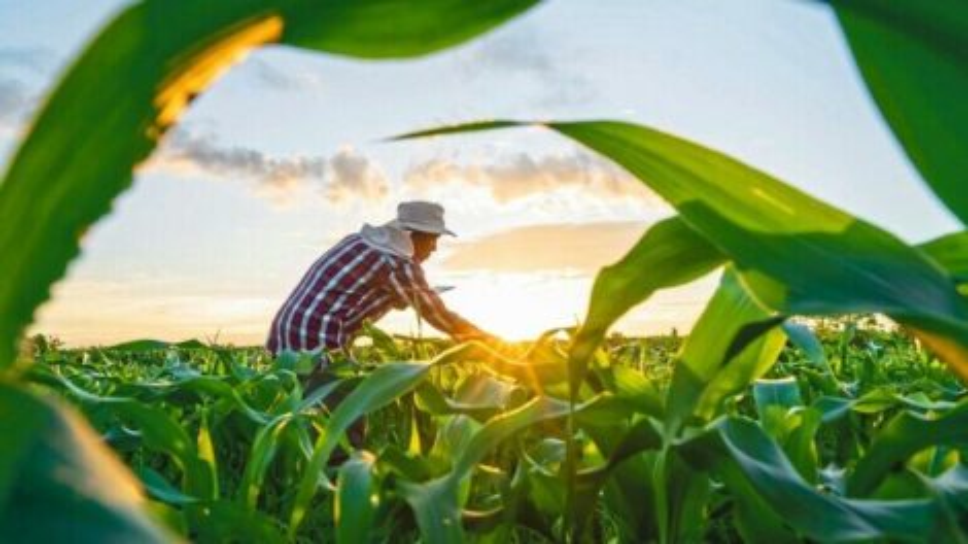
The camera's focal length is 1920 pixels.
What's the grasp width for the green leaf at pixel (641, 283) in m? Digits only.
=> 0.08
